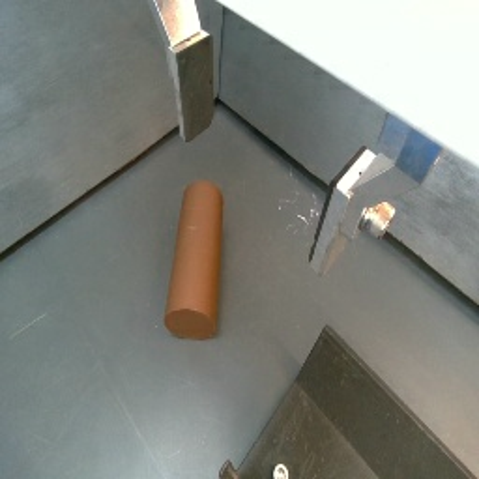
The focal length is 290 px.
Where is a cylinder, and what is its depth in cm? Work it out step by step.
Position in the image: (191, 305)
Edges: (174, 258), (219, 261)
Size in pixels = sqrt((219 - 174)^2 + (261 - 258)^2) = 45 px
True size: about 3.6 cm
Depth = focal length * true size / size in pixels = 290 * 3.6 / 45 = 23.2 cm
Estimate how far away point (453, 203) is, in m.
0.26
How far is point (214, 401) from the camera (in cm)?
22.1
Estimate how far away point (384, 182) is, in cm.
9.7
